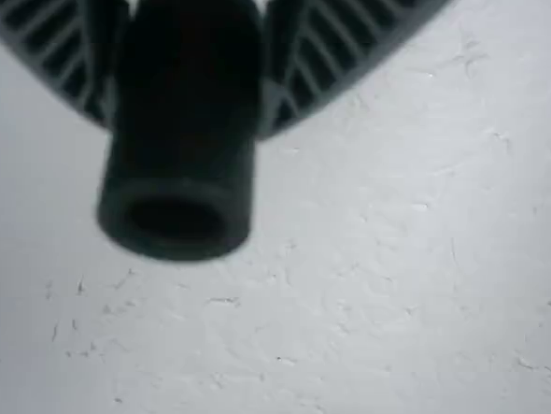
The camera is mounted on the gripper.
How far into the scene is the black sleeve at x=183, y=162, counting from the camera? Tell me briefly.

The camera depth at the black sleeve at x=183, y=162 is 2.4in.

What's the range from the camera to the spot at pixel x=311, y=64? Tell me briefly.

The spot at pixel x=311, y=64 sits 2.5in from the camera.

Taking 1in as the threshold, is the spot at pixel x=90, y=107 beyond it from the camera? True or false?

True.

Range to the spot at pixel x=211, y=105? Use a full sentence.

The photo places the spot at pixel x=211, y=105 at a depth of 2.5in.

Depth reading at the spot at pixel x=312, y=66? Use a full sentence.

In camera coordinates, the spot at pixel x=312, y=66 has a depth of 2.5in.

